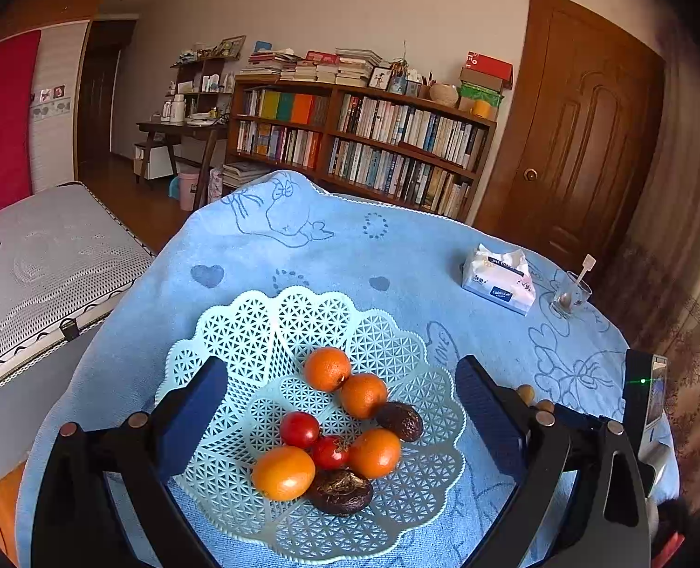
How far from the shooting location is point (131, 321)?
0.193 meters

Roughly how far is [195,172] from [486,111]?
87.95 inches

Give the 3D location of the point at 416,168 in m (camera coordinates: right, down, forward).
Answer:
(0.338, -0.577, 1.328)

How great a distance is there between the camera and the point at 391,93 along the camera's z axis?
1167mm

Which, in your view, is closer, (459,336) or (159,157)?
(459,336)

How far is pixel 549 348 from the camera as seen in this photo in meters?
0.366

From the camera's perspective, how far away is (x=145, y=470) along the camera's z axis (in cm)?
4.5

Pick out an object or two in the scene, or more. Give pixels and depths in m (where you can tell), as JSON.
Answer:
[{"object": "pale green lattice basket", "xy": [267, 338], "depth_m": 0.241}, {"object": "bookshelf", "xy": [355, 137], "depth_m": 1.358}, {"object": "bed", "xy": [39, 263]}]

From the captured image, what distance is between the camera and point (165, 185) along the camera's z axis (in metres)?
2.469

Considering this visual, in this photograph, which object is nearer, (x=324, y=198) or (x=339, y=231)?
(x=339, y=231)

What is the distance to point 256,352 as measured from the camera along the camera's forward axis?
232 mm

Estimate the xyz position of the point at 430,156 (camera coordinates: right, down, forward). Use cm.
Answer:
(38.1, -59.3, 121.3)

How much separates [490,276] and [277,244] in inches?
12.84

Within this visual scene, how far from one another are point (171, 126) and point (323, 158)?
1364 mm

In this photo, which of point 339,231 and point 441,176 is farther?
point 441,176

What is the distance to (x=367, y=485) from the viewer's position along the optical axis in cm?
15.7

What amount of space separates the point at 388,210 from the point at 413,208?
33.83 inches

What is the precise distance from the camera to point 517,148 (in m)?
1.176
